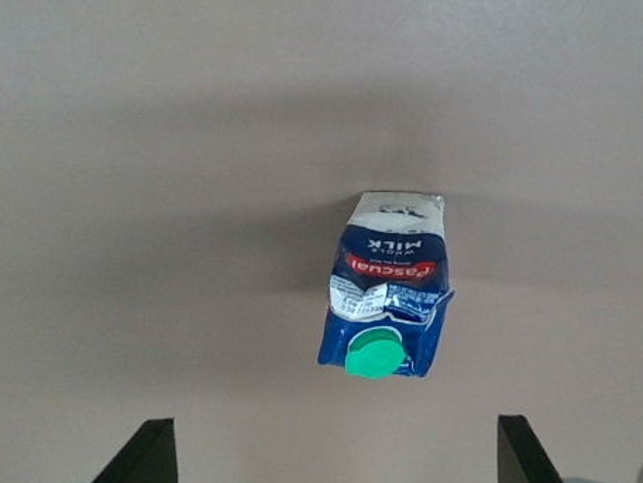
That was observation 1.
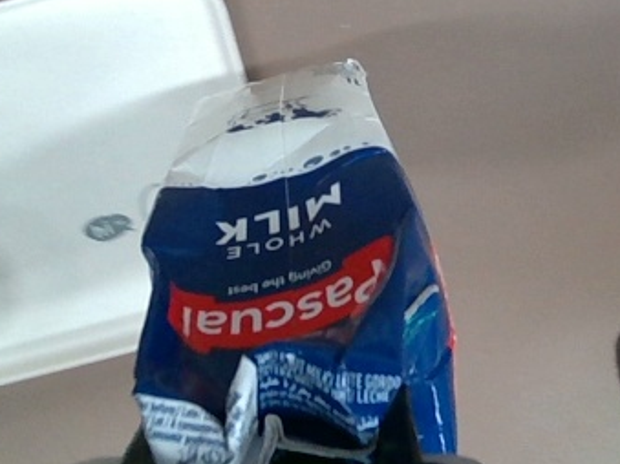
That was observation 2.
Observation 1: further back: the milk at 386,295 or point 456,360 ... Point 456,360.
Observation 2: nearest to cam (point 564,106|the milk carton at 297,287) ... The milk carton at 297,287.
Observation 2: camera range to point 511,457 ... 53.8 cm.
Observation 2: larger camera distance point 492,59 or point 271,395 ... Point 492,59.
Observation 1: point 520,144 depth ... 45.3 cm.
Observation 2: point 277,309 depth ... 12.8 cm.
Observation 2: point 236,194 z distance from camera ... 15.2 cm.
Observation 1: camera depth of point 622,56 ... 41.5 cm.
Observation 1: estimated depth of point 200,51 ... 47.0 cm.
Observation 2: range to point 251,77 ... 39.2 cm.
